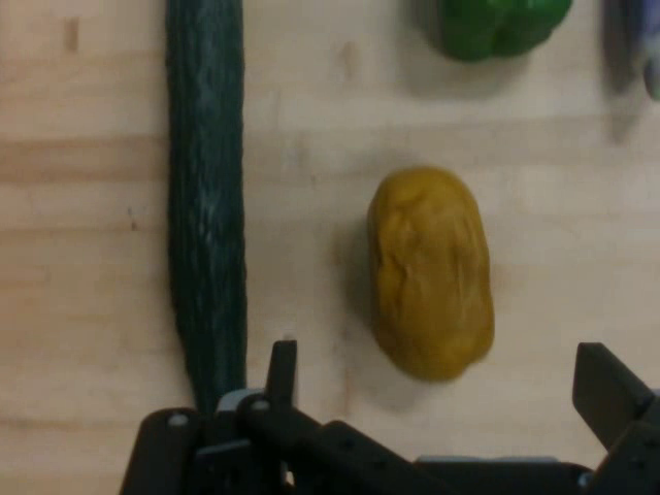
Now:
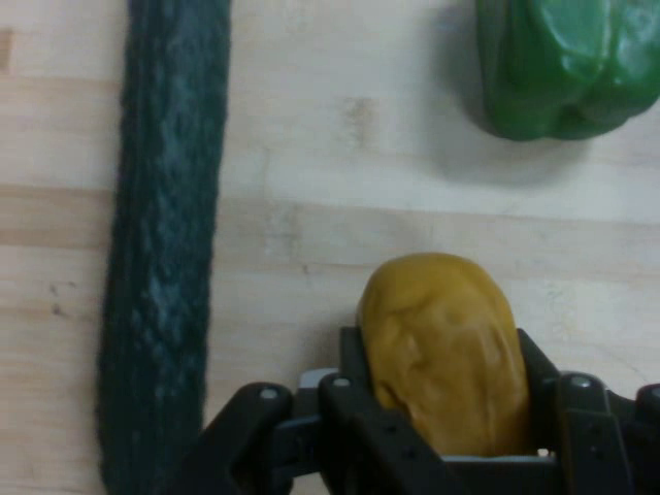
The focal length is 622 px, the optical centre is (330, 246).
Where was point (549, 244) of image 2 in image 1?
[501, 141]
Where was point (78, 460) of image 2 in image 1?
[163, 329]
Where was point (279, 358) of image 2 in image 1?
[300, 246]
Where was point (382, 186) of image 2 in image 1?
[367, 109]
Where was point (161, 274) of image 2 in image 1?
[206, 185]
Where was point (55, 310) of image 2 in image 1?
[133, 226]
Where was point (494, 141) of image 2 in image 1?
[454, 65]
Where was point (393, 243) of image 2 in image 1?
[379, 153]
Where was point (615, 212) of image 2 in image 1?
[552, 111]
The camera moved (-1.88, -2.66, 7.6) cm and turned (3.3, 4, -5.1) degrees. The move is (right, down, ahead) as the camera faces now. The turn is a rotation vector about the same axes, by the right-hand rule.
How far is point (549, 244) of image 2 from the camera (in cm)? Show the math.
Match in image 1: (501, 141)
Lens distortion: small
Without the rotation = (501, 141) rotated by (-3.3, -4, 5.1) degrees = (461, 192)
Parallax in x = 461 - 549 = -88 px
Pixels from centre = 461 - 330 = 131 px
Depth = (focal length * move right - pixels from centre * move ahead) / parallax = (622 * (-1.88) - 131 * 7.6) / (-88) = (-1169.36 - 995.6) / (-88) = -2164.96 / (-88) = 24.6 cm
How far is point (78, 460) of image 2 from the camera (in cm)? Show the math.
Match in image 1: (163, 329)
Lens distortion: small
Without the rotation = (163, 329) rotated by (-3.3, -4, 5.1) degrees = (105, 350)
Parallax in y = 350 - 460 = -110 px
Pixels from centre = 350 - 246 = 104 px
Depth = (focal length * move down - pixels from centre * move ahead) / parallax = (622 * (-2.66) - 104 * 7.6) / (-110) = (-1654.52 - 790.4) / (-110) = -2444.92 / (-110) = 22.2 cm
